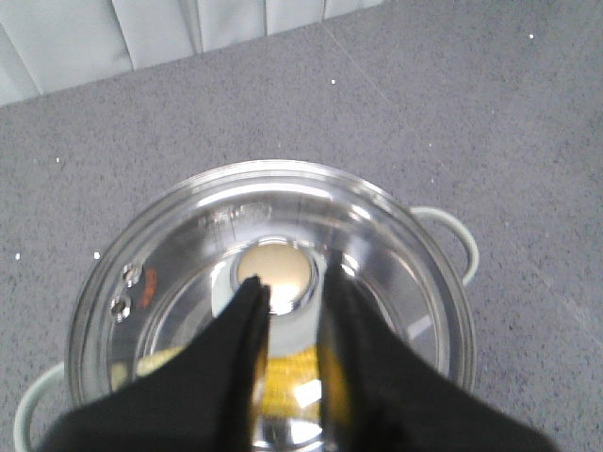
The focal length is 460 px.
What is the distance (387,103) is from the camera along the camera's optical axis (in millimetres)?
589

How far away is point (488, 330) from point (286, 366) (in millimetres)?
252

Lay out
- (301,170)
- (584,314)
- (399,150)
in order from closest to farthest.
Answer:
(301,170)
(584,314)
(399,150)

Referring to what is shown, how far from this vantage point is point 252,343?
0.096m

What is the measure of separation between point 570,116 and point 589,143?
0.152ft

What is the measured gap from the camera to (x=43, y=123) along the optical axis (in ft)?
1.804

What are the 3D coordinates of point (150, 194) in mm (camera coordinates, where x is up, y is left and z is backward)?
(11, 162, -495)

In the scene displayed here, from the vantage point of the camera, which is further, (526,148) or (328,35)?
(328,35)

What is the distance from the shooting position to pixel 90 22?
0.535 metres

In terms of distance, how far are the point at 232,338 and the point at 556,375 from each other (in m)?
0.407

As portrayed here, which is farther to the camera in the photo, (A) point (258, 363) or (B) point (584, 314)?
(B) point (584, 314)

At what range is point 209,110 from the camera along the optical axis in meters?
0.571

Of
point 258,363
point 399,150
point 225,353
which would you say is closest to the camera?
point 225,353

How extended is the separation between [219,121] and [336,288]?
1.564 feet

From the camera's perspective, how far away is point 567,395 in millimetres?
389

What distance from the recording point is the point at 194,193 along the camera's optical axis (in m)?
0.326

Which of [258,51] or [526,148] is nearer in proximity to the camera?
[526,148]

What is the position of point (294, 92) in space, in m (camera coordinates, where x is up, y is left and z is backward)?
(0.145, 0.010, -0.595)

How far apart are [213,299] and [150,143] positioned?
339 millimetres

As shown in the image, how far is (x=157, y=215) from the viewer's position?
310 mm

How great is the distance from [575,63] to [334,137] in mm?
371

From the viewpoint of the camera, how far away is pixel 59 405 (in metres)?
0.374

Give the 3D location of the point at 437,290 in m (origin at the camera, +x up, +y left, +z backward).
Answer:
(-0.055, -0.086, -0.296)
